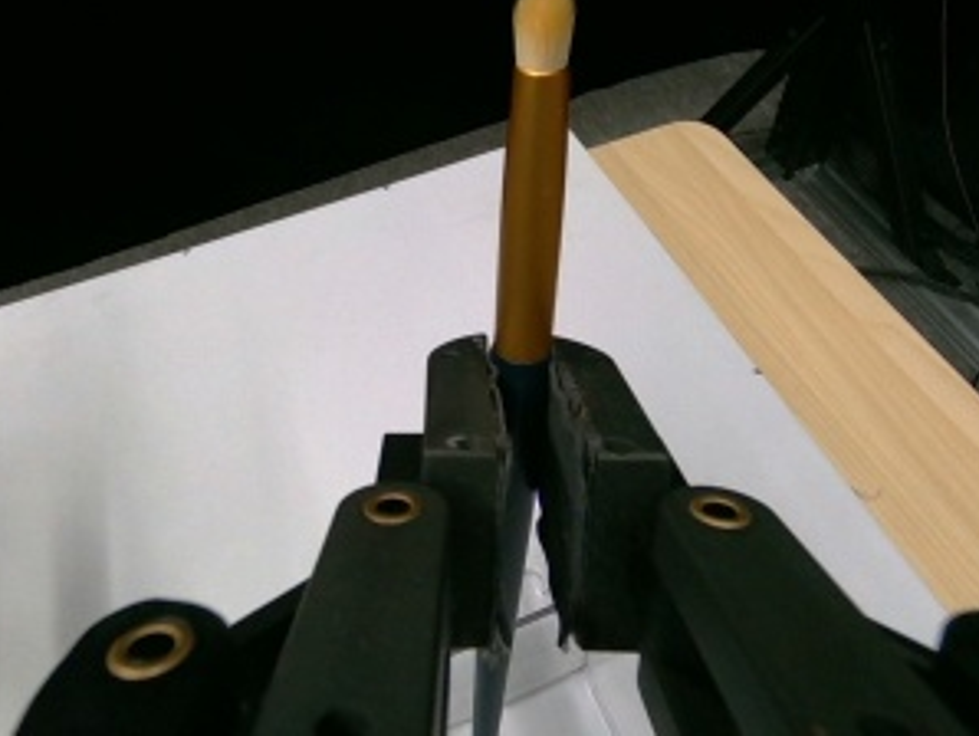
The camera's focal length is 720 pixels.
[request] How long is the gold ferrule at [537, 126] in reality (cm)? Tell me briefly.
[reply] 3.5 centimeters.
